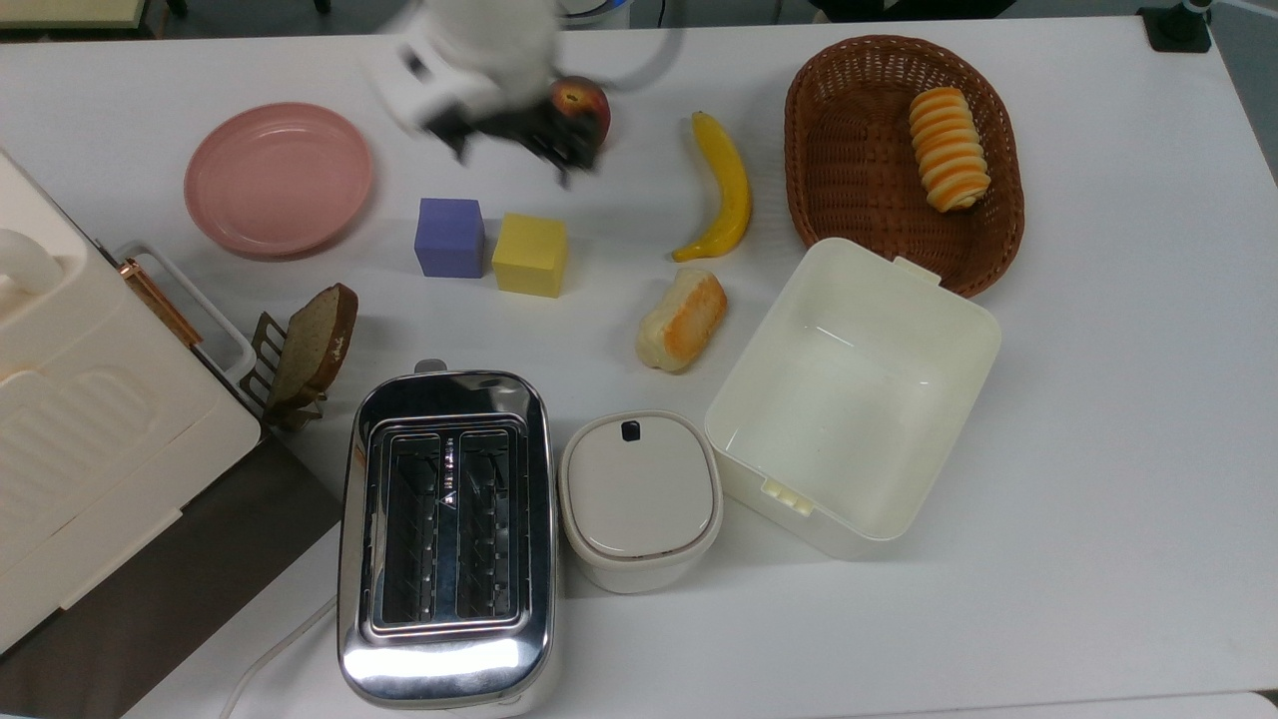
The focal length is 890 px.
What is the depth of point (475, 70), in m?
0.567
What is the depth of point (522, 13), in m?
0.528
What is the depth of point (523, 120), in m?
0.647
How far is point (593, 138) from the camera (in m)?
0.704
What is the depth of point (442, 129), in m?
0.730
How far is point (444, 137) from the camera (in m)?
0.733
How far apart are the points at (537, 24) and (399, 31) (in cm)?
9.6
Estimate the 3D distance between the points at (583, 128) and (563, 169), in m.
0.070
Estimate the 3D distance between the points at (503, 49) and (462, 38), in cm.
2.5
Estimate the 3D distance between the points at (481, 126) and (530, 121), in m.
0.036
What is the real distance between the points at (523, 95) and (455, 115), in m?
0.151
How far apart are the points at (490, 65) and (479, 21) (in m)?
0.042
